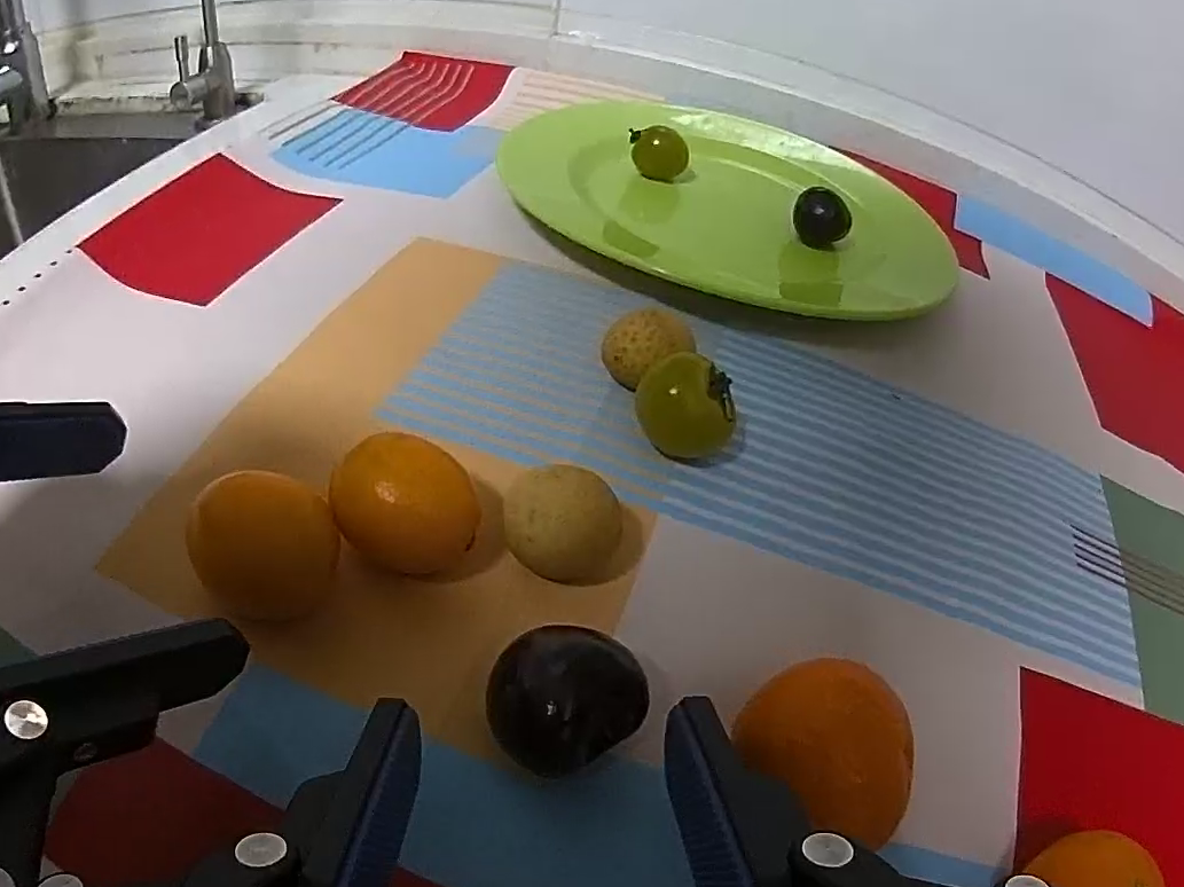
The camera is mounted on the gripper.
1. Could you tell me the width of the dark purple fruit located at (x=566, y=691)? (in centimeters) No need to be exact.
3 centimeters
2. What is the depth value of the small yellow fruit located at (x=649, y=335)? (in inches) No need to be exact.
8 inches
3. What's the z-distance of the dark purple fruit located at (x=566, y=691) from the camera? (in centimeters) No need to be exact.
12 centimeters
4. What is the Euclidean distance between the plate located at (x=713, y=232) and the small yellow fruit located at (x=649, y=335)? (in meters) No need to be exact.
0.12 meters
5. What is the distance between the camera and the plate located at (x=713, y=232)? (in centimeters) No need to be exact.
28 centimeters
